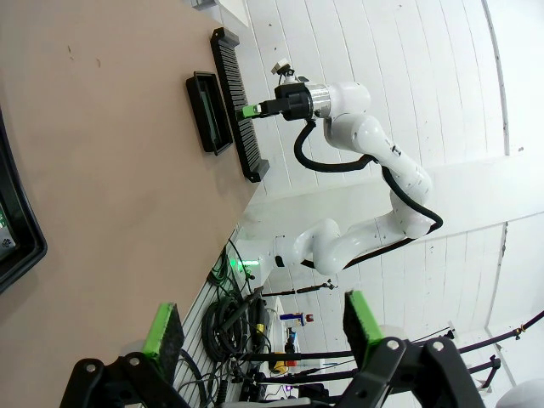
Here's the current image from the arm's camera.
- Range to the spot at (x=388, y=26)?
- Roughly 174 cm.
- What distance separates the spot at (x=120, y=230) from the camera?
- It's roughly 35 cm from the lens.
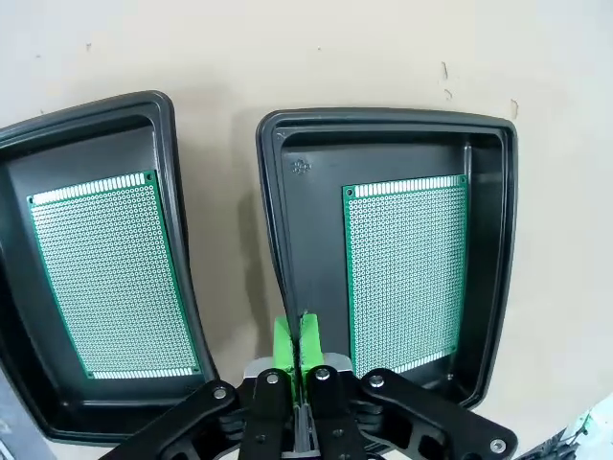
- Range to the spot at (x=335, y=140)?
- Roughly 14 cm.
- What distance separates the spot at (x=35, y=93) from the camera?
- It's roughly 13 cm from the lens.
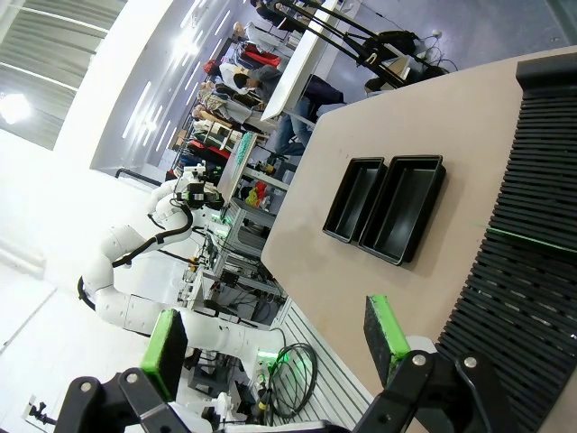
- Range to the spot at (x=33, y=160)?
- Roughly 324 cm.
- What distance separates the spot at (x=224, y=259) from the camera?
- It's roughly 264 cm from the lens.
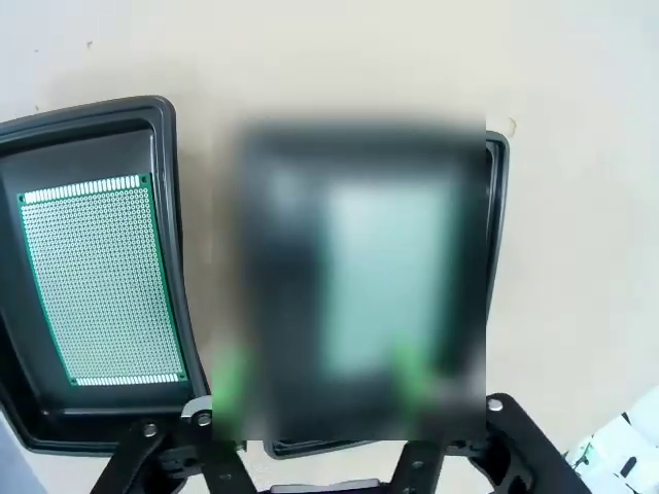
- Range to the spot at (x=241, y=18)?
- Roughly 15 cm.
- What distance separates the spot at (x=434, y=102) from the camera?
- It's roughly 19 cm from the lens.
